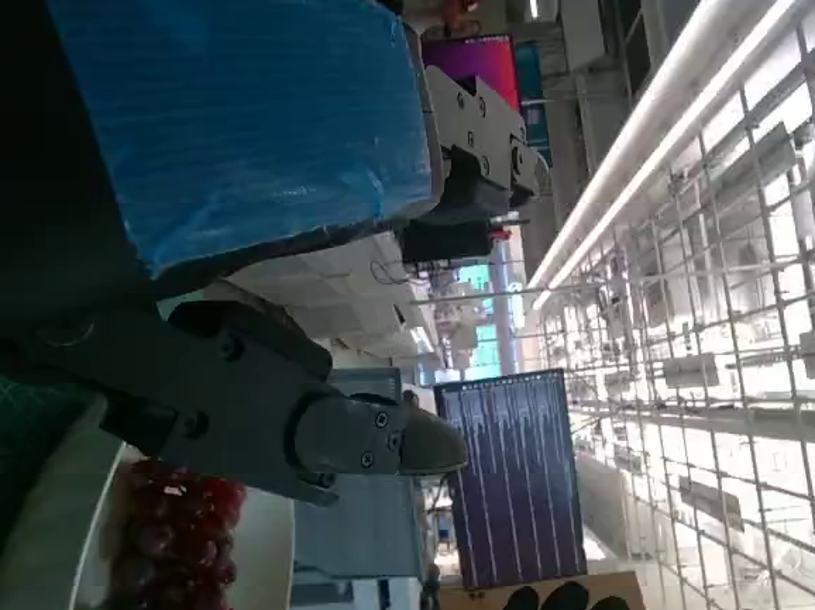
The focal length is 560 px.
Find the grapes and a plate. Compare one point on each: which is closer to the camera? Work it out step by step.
Grapes: at (171, 565), depth ≈ 29.1 cm
Plate: at (43, 565), depth ≈ 20.3 cm
Depths: 20.3 < 29.1
Closer: plate
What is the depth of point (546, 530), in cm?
146.4
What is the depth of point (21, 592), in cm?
19.7
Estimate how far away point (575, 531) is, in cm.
145.7
